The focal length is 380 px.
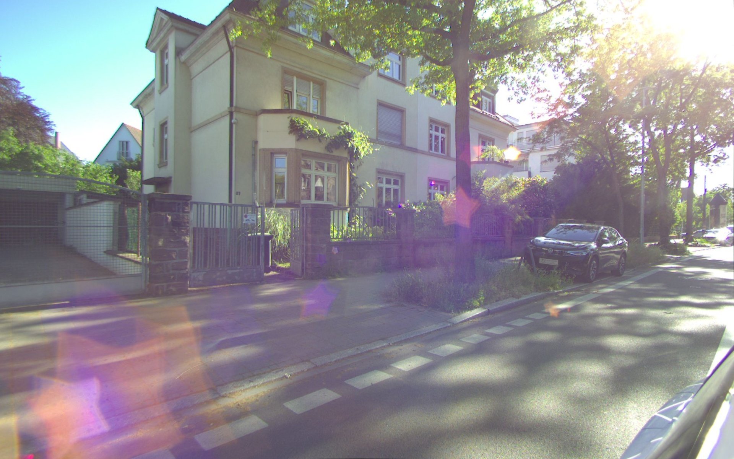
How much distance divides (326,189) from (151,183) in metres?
8.89

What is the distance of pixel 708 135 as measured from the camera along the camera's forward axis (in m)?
31.2

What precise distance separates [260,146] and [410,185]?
28.2 ft

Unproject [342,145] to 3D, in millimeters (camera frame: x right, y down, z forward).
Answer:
(-771, -2968, 14732)

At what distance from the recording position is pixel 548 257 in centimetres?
1091

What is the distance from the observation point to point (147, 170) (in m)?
21.3

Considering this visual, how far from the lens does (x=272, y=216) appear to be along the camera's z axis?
12.5 meters

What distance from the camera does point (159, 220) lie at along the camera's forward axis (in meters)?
6.88

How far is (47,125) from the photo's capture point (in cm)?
4100

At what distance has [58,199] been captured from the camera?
18.9 m

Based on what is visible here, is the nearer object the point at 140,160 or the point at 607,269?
the point at 607,269

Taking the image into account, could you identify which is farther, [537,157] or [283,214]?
[537,157]

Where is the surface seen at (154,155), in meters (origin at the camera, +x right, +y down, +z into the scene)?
(-9.76, -3.14, 17.85)

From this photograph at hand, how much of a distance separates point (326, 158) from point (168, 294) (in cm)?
861

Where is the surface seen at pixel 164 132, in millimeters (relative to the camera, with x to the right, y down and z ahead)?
(-9024, -4089, 17335)

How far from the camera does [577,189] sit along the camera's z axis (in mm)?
26441

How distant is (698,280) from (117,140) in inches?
2451

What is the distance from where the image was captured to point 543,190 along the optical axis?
79.2 feet

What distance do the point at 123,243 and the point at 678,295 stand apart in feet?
43.3

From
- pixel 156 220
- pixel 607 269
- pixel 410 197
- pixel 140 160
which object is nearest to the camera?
pixel 156 220

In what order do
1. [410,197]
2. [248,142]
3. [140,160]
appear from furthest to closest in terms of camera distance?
1. [140,160]
2. [410,197]
3. [248,142]

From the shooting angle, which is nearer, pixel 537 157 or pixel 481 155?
pixel 481 155

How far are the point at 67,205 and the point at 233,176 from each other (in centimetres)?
1054
